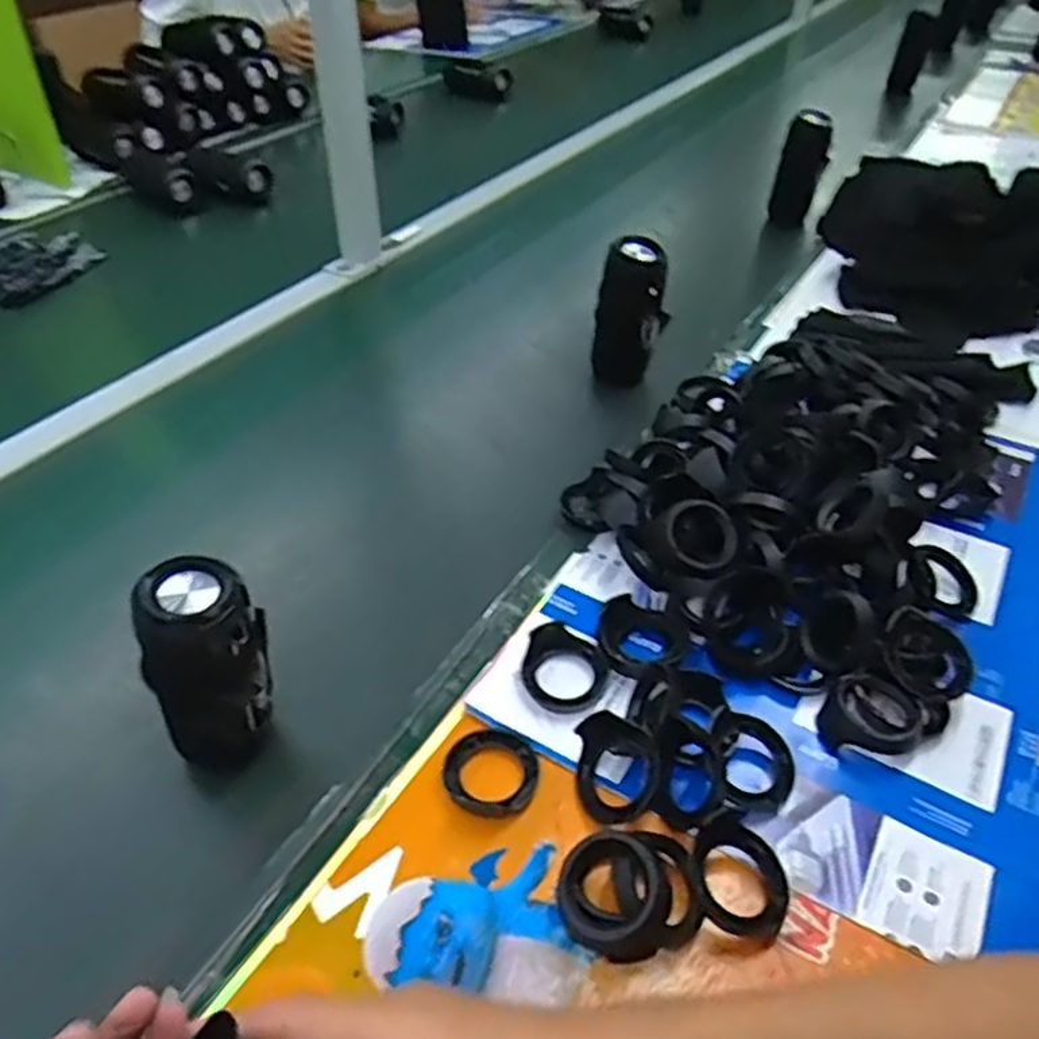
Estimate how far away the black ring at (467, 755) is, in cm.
52.7
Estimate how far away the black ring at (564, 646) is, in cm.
58.6
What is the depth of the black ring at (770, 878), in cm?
47.2
